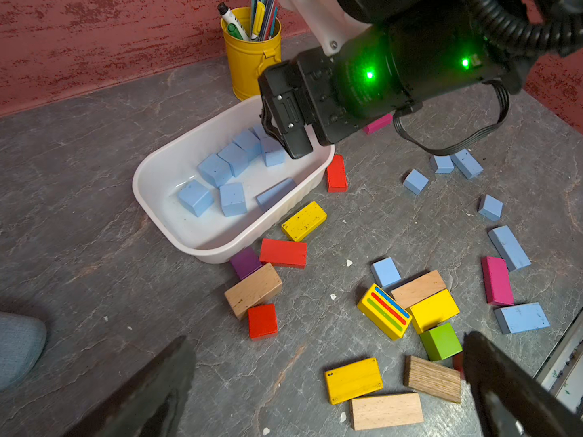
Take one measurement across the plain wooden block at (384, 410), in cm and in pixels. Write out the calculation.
Real span ≈ 7.5 cm
Edges: (352, 414), (421, 407)
Span in pixels = √((421 - 352)² + (414 - 407)²) = 69 px
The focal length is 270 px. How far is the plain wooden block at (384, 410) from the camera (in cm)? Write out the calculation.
Distance = focal length × real span / span in pixels = 270 × 7.5 / 69 = 29.3 cm
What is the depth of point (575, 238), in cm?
44.7
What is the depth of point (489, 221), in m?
0.441
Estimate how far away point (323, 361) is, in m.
0.312
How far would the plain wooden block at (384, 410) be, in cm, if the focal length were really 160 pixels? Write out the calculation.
Distance = focal length × real span / span in pixels = 160 × 7.5 / 69 = 17.4 cm
